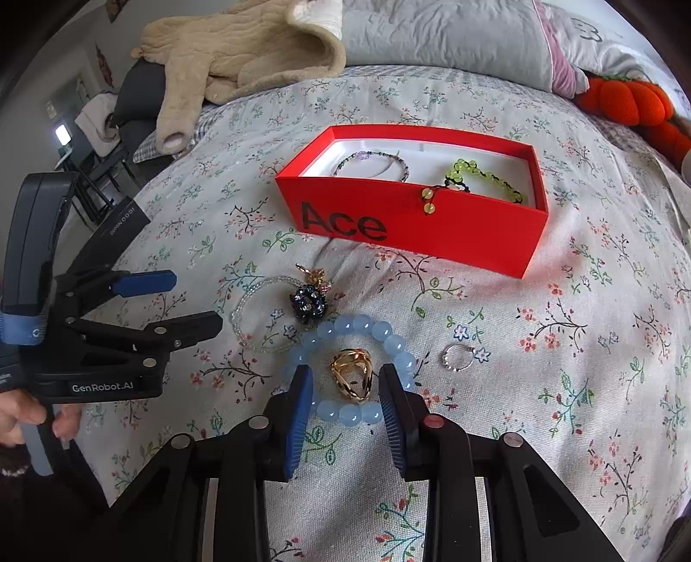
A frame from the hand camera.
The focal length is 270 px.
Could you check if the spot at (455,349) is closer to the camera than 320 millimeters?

Yes.

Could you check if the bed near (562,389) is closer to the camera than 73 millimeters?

No.

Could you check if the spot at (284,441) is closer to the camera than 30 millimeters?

No.

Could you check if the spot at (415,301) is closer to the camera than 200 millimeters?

Yes.

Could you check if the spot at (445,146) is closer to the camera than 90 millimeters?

No.

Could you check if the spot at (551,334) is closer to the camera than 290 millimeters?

Yes.

